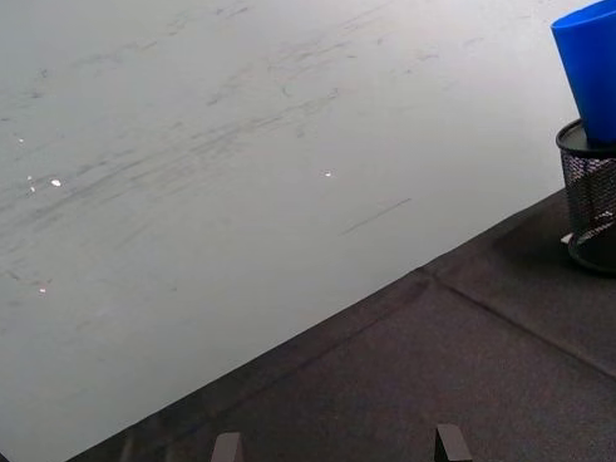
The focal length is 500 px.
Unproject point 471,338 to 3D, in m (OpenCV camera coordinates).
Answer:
(0.118, 0.078, 0.352)

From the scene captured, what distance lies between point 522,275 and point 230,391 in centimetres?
25.7

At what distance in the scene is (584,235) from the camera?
366 mm

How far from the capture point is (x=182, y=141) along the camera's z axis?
25.08 inches

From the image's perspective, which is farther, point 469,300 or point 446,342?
point 469,300

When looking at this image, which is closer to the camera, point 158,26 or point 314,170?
point 158,26

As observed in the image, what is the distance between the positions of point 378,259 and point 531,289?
0.40 m

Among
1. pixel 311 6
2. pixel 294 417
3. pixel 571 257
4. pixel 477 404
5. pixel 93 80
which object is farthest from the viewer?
pixel 311 6

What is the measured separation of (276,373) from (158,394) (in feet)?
1.28

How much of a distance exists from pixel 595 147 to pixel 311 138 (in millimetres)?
406

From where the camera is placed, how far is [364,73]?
0.68 metres

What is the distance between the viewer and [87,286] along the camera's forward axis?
2.140 feet

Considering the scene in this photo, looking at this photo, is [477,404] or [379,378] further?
[379,378]

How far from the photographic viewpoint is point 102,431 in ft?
2.34

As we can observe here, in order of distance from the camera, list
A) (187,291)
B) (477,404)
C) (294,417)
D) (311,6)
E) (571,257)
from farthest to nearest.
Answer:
1. (187,291)
2. (311,6)
3. (571,257)
4. (294,417)
5. (477,404)

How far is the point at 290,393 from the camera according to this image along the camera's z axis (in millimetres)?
376

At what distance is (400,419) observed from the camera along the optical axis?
30.9 cm

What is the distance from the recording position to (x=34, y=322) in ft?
2.12

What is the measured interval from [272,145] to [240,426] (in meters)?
0.40

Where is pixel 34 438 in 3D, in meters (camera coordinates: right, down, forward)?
(-0.385, 0.292, 0.687)

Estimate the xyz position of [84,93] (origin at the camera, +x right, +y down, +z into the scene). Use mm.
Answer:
(-263, -162, 592)

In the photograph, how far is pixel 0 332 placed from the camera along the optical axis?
637mm

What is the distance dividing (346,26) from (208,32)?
179 millimetres
